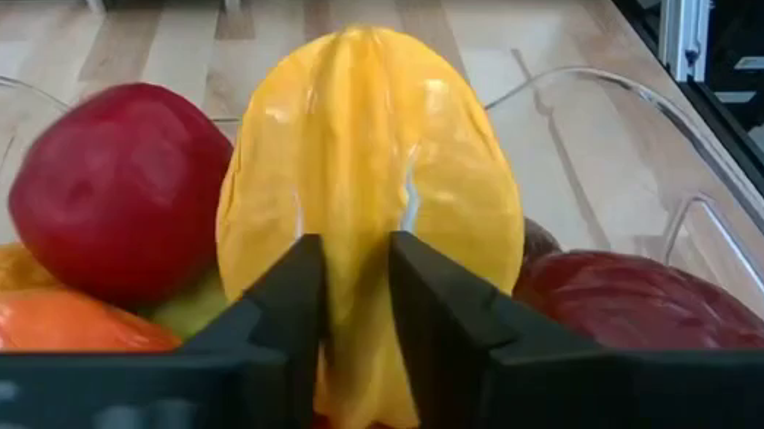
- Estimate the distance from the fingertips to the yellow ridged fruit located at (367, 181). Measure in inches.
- 0.8 inches
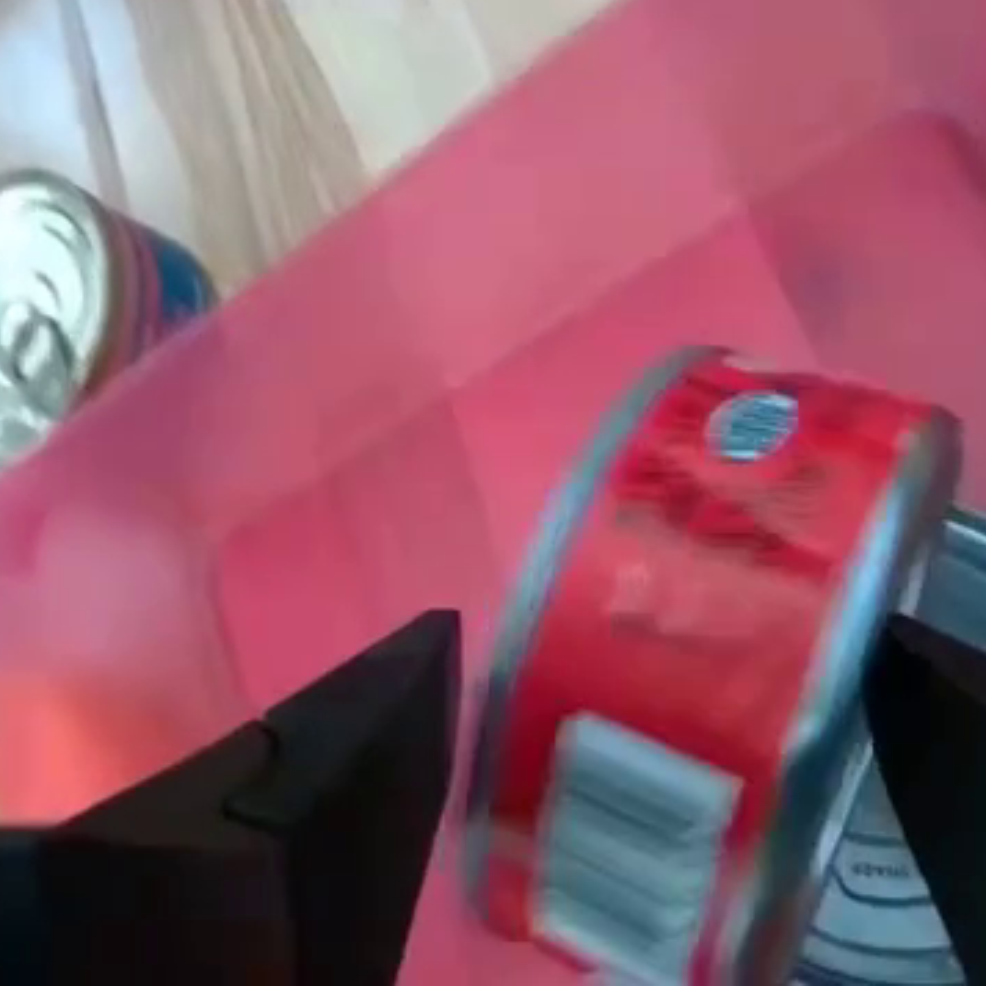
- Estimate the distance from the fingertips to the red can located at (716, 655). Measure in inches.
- 1.0 inches
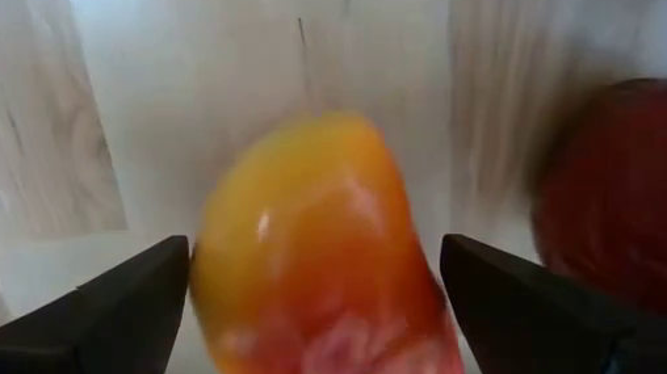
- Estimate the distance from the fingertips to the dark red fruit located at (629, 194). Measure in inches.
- 2.8 inches
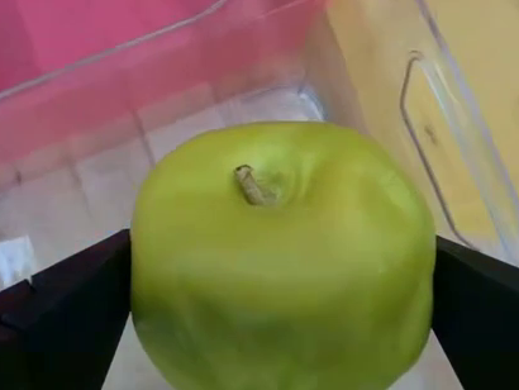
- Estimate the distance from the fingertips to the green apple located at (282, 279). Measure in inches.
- 1.5 inches
